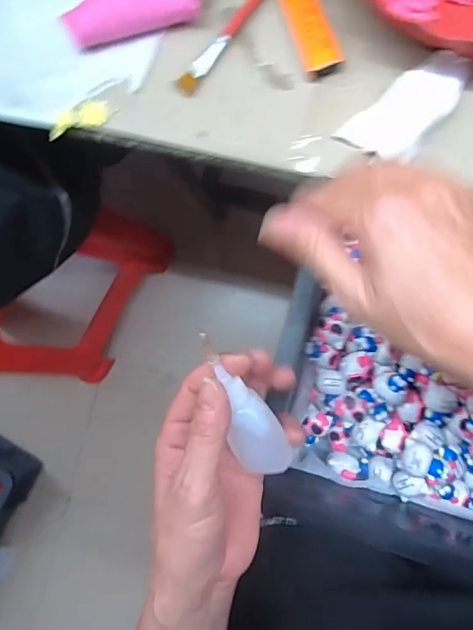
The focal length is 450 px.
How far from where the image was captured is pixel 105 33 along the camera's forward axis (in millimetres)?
327

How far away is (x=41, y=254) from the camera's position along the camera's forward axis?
1.980 feet

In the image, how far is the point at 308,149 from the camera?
12.09 inches

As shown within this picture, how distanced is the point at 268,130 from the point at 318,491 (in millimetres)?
281

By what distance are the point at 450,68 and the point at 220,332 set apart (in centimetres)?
93.2

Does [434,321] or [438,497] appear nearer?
[434,321]

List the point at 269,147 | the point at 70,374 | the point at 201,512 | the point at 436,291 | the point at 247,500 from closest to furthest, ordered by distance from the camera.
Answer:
the point at 436,291 → the point at 201,512 → the point at 247,500 → the point at 269,147 → the point at 70,374

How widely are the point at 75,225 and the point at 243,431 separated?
473 mm

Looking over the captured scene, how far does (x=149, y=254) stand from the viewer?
98.2 cm

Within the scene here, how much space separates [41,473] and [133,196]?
702 millimetres

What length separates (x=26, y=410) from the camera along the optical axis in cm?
108.9

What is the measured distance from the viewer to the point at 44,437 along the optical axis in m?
1.107

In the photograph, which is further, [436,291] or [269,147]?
[269,147]

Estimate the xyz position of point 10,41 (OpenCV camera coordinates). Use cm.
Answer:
(-17.8, -21.7, 34.8)

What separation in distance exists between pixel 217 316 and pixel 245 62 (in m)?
0.862

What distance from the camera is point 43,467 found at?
1.115 meters

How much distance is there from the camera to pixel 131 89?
0.327 metres

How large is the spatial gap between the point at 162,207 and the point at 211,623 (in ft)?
2.559

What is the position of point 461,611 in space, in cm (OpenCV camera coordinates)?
(13.7, 17.9, 28.1)

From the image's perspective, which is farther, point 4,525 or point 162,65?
point 4,525

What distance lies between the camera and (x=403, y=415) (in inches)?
14.37

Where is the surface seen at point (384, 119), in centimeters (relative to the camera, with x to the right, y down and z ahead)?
(10.1, -13.3, 29.3)

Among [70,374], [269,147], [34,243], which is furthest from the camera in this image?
[70,374]
